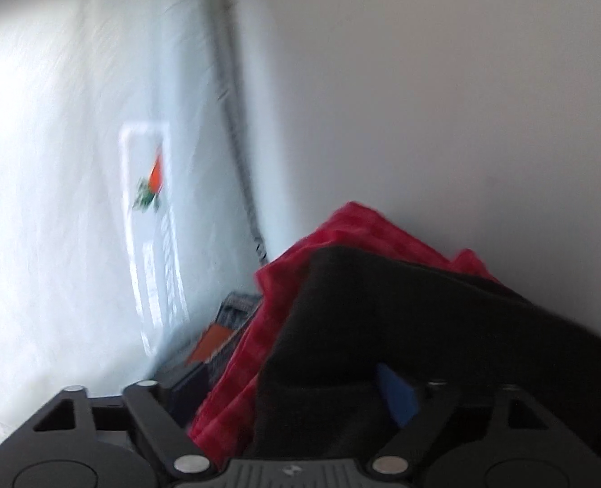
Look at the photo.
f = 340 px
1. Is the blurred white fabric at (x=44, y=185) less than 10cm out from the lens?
Nope.
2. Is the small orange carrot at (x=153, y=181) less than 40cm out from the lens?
Yep.
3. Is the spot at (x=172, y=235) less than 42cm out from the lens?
Yep.
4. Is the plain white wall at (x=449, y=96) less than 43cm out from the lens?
Yep.
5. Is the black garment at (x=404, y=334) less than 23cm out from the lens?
Yep.
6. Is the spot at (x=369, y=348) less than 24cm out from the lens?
Yep.
